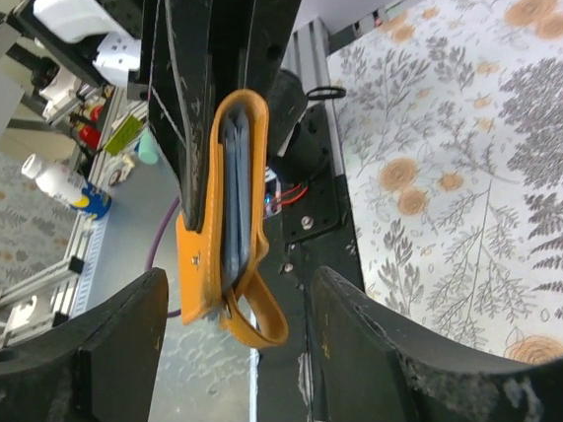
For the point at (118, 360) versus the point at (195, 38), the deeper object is the point at (195, 38).
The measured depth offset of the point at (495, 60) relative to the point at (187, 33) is 0.284 m.
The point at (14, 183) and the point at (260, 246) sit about 2.289 m from each other.
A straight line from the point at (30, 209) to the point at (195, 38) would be 2.220 m long.
